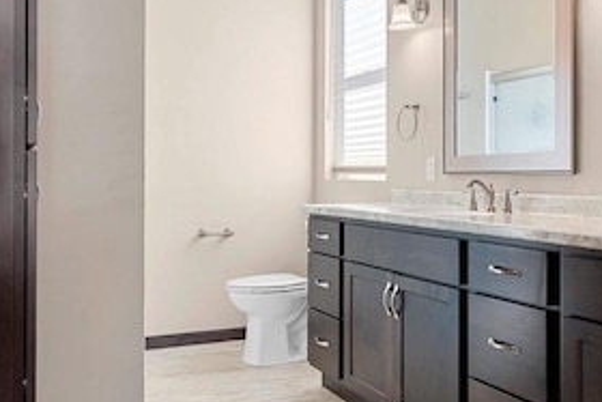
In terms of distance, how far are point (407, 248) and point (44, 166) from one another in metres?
1.29

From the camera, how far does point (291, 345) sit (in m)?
3.84

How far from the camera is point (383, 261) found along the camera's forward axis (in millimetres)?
2662

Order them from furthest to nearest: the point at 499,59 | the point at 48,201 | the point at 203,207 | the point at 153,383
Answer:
the point at 203,207 → the point at 153,383 → the point at 499,59 → the point at 48,201

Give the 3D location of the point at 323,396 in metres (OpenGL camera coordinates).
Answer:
(0.11, -0.91, -3.23)

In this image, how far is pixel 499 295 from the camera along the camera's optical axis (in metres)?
2.04

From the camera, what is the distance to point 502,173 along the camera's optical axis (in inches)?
112

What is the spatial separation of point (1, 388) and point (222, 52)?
3.31 metres

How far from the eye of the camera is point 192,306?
13.8 ft

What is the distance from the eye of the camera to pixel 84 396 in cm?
234

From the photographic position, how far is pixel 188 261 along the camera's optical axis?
13.8 feet

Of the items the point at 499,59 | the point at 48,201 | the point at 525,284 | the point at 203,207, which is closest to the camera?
the point at 525,284

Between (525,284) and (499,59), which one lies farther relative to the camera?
(499,59)

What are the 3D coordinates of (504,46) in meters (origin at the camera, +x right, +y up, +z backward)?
(0.85, 0.65, -2.84)

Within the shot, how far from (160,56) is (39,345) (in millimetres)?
2280

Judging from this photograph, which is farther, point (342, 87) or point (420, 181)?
point (342, 87)

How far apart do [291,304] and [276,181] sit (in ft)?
3.18

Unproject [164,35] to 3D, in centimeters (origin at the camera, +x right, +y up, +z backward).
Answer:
(-83, 101, -411)

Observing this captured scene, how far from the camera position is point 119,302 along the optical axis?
238 cm

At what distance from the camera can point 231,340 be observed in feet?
14.0

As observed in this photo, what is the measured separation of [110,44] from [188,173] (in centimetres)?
190

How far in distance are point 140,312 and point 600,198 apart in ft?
5.42

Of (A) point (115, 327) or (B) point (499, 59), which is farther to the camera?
(B) point (499, 59)
